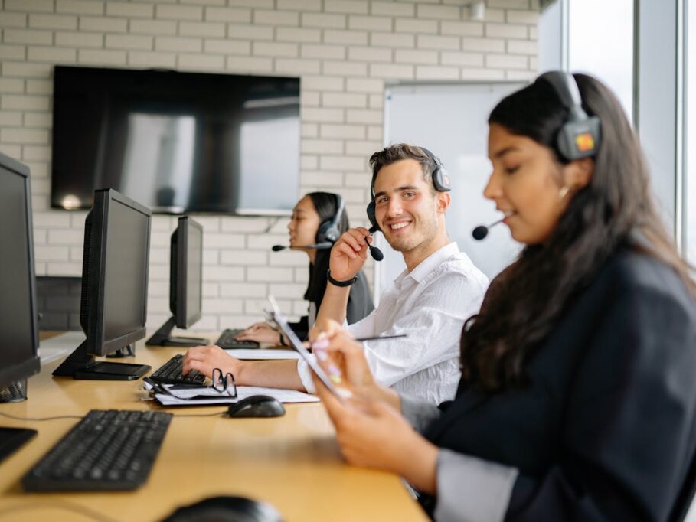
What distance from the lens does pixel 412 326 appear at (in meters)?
1.54

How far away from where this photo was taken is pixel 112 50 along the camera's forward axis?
3.81 m

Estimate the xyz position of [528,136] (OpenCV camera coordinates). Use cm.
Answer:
(27, -19, 98)

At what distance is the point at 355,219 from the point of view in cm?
391

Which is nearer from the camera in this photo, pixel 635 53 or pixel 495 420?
pixel 495 420

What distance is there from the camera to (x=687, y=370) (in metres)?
0.80

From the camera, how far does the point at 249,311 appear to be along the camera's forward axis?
12.7 ft

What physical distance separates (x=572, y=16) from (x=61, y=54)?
10.2ft

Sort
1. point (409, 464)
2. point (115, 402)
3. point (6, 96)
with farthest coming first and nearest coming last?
point (6, 96) → point (115, 402) → point (409, 464)

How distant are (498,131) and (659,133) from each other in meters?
2.13

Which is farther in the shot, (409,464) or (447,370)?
(447,370)

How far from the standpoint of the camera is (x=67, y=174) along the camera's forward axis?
3749mm

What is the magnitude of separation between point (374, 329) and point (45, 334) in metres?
1.59

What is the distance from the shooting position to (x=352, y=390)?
1.15m

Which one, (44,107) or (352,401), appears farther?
(44,107)

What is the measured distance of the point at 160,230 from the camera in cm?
379

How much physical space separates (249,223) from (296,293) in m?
0.51

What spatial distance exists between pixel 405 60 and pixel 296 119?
767mm

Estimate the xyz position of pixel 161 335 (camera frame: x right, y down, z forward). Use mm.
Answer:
(-767, 308, 2672)

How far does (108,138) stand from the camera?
12.4ft

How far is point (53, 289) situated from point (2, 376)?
2.92m

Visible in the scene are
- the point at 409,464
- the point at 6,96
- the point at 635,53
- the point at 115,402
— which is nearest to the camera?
the point at 409,464

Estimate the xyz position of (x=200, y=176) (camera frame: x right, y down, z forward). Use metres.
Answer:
(-0.87, -0.50, 3.83)
